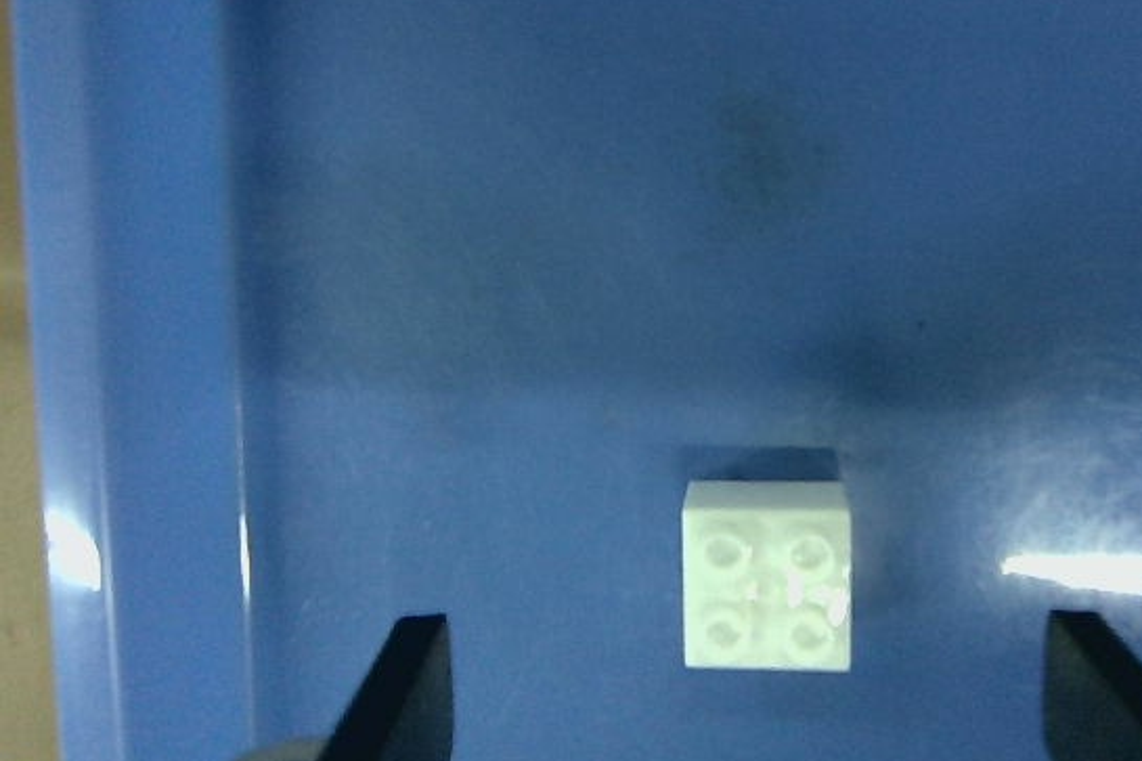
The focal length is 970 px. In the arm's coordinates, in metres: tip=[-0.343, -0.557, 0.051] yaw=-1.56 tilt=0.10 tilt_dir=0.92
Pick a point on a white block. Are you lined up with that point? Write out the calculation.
White block: at (765, 544)
Spot straight below the gripper: (754, 542)
Offset right in the image ≈ 0.003 m
Offset up in the image ≈ 0.000 m
Image right, in the arm's axes = (cos(yaw), sin(yaw)) = (cos(-1.56), sin(-1.56)) = (0.011, -1.000)
Image up, in the arm's axes = (-sin(yaw), cos(yaw)) = (1.000, 0.011)
Move = offset right × image right + offset up × image up = 0.003 × (0.011, -1.000) + 0.000 × (1.000, 0.011) = (0.000, -0.003) m
New position = tip + move = (-0.343, -0.557) + (0.000, -0.003) = (-0.343, -0.560) m
Length of the move = √(0.000² + (-0.003)²) = 0.003 m
Lined up (within 0.02 m)? 0.003 < 0.02, so yes
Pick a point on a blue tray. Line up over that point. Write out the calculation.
Blue tray: at (533, 151)
Spot straight below the gripper: (754, 542)
Offset right in the image ≈ -0.048 m
Offset up in the image ≈ 0.084 m
Image right, in the arm's axes = (cos(yaw), sin(yaw)) = (cos(-1.56), sin(-1.56)) = (0.011, -1.000)
Image up, in the arm's axes = (-sin(yaw), cos(yaw)) = (1.000, 0.011)
Move = offset right × image right + offset up × image up = -0.048 × (0.011, -1.000) + 0.084 × (1.000, 0.011) = (0.083, 0.049) m
New position = tip + move = (-0.343, -0.557) + (0.083, 0.049) = (-0.260, -0.508) m
Length of the move = √(0.083² + 0.049²) = 0.096 m
Already lined up (within 0.02 m)? 0.096 ≥ 0.02, so no
